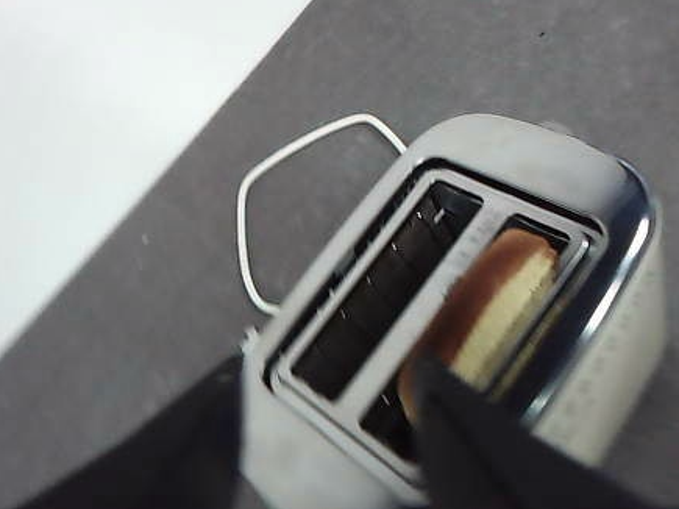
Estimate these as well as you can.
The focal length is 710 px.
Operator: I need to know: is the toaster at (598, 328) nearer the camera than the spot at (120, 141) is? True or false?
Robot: true
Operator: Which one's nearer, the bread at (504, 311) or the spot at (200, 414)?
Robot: the spot at (200, 414)
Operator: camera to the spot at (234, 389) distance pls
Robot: 4.6 in
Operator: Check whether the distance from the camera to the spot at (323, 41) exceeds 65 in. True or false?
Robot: false
